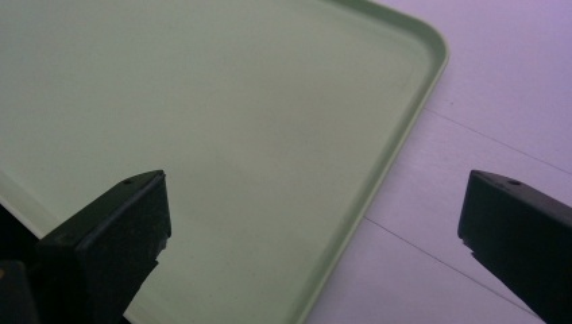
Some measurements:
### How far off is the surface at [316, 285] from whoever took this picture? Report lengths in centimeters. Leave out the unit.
16

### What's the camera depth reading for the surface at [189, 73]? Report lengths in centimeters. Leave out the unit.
23

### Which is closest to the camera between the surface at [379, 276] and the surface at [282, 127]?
surface at [379, 276]

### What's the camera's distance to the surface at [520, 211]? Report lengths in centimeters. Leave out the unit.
7

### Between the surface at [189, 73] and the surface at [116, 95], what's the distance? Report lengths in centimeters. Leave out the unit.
6

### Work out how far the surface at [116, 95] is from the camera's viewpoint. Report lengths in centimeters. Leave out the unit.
22

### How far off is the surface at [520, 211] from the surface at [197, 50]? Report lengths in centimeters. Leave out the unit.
24

